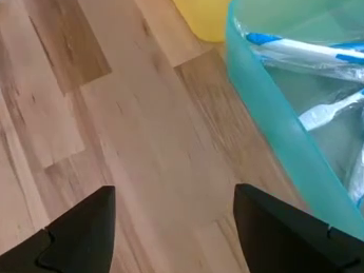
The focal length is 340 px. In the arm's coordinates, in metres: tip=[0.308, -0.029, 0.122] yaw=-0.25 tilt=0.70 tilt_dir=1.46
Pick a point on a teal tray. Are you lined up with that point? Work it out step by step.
Teal tray: pixel (298, 155)
Going straight down, the gripper lands at: (187, 228)
Error right in the image ≈ 0.067 m
Error up in the image ≈ 0.039 m
Image right, in the arm's axes = (cos(yaw), sin(yaw)) = (cos(-0.25), sin(-0.25)) = (0.969, -0.247)
Image up, in the arm's axes = (-sin(yaw), cos(yaw)) = (0.247, 0.969)
Move = error right · image right + error up · image up = 0.067 · (0.969, -0.247) + 0.039 · (0.247, 0.969) = (0.075, 0.021) m
New position = tip + move = (0.308, -0.029) + (0.075, 0.021) = (0.383, -0.008) m
Length of the move = √(0.075² + 0.021²) = 0.078 m
Lined up (within 0.02 m)? 0.078 ≥ 0.02, so no
